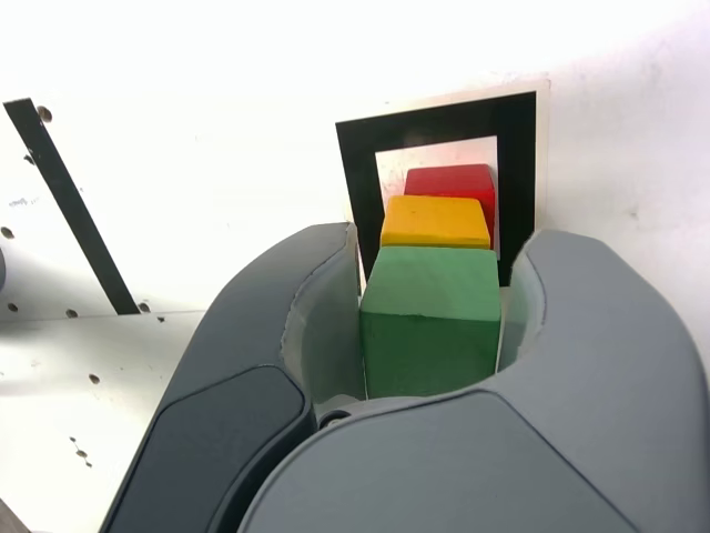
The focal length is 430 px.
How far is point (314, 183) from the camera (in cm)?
24.1
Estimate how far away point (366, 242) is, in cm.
25.5
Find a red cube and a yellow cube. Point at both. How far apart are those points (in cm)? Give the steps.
Red cube: at (449, 180), depth ≈ 20.5 cm
Yellow cube: at (435, 222), depth ≈ 16.4 cm
Difference across the image ≈ 2.8 cm
Depth difference = 20.5 - 16.4 = 4.1 cm
Total distance = √(difference across the image² + depth difference²) = √(2.8² + 4.1²) = 5.0 cm
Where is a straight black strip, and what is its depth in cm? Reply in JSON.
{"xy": [67, 200], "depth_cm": 27.4}
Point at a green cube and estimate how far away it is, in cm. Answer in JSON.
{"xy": [430, 317], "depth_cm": 11.8}
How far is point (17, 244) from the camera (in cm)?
30.0
